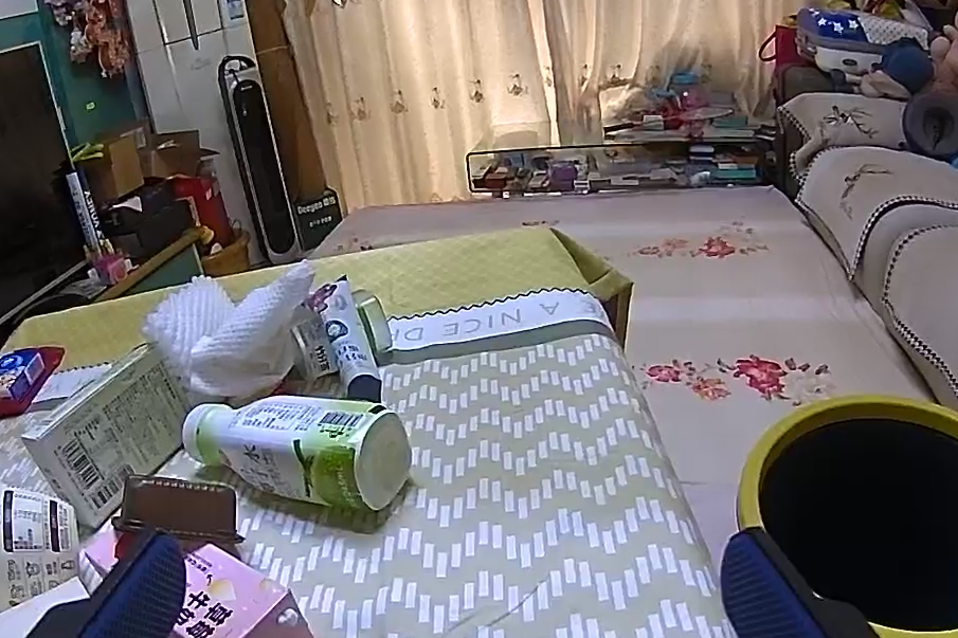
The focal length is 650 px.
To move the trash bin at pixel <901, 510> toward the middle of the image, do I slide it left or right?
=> left
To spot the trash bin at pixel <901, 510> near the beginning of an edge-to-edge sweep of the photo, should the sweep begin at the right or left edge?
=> right
